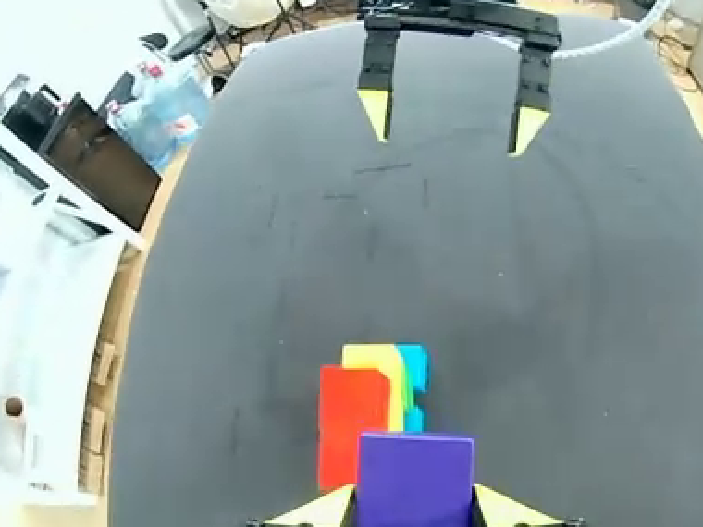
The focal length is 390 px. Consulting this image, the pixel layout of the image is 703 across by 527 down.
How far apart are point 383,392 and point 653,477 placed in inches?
9.11

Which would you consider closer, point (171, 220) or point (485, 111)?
point (485, 111)

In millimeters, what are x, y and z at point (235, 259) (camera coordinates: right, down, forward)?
(-124, -7, 408)

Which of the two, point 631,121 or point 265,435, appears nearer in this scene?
point 265,435

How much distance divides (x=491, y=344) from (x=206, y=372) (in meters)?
0.268

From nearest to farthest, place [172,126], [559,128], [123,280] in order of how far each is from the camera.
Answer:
1. [559,128]
2. [123,280]
3. [172,126]

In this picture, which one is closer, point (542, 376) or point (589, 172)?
point (542, 376)

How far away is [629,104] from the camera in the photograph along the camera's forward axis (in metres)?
0.365

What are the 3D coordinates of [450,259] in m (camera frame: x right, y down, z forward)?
(0.086, -0.004, 0.333)

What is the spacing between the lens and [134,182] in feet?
5.494

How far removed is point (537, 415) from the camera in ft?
0.824

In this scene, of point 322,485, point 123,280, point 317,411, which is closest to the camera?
point 322,485

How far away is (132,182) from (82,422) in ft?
3.590

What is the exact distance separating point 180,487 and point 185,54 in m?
2.246

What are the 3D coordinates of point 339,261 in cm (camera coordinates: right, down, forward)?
(-1.1, -0.2, 36.5)

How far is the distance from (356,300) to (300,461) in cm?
14.6

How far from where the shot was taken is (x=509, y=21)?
0.215 m

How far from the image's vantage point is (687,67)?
1322 millimetres

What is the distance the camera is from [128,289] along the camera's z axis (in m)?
1.568

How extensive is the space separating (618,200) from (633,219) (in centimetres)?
2.4

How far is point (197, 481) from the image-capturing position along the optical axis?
30.7 cm

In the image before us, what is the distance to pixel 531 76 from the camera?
8.90 inches

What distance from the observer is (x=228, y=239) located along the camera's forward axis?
1.396 ft
